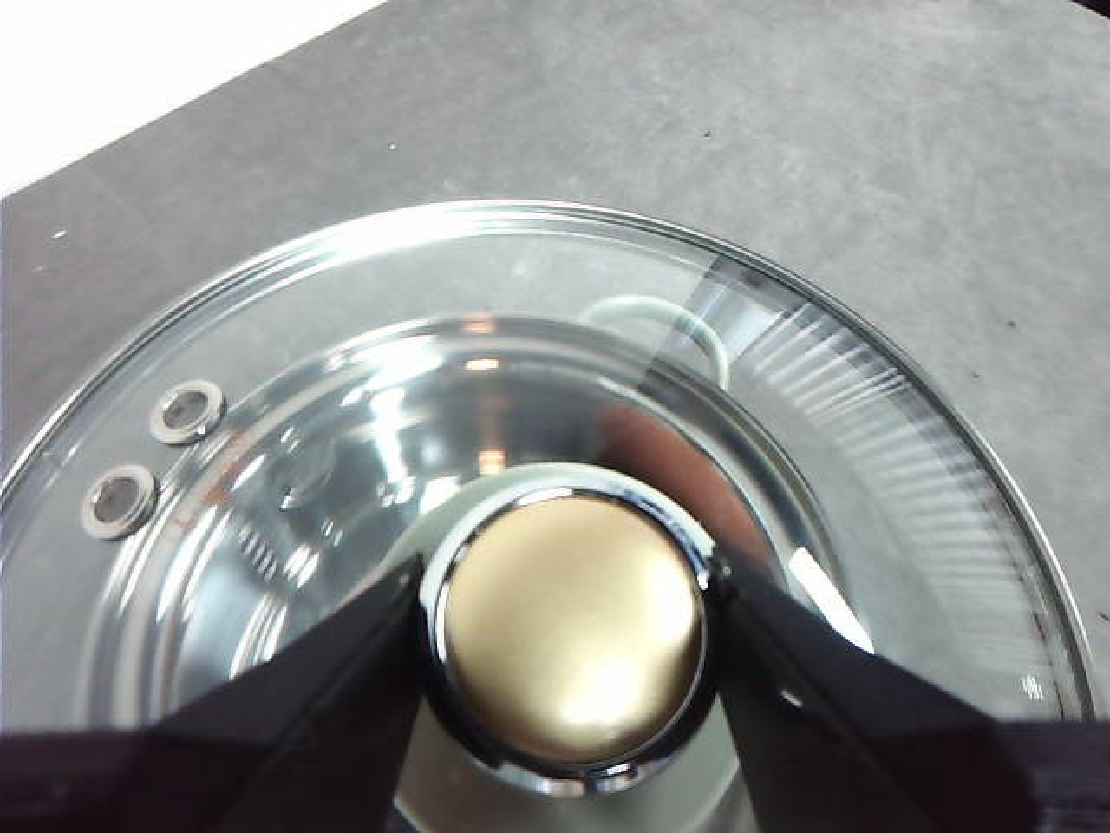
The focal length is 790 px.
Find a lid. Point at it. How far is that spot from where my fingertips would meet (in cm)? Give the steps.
Where the fingertips would meet: at (567, 576), depth ≈ 13.3 cm
Lid: at (229, 481), depth ≈ 18.5 cm
Forward = object depth − fingertip depth = 18.5 − 13.3 = 5.2 cm
Right of the fingertips ≈ -7.9 cm
Down from the fingertips ≈ -1.2 cm
Total distance = √(forward² + right² + down²) = √(5.2² + (-7.9)² + (-1.2)²) = 9.5 cm
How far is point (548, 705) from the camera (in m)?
0.10
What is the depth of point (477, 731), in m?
0.10
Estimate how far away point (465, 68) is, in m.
0.60
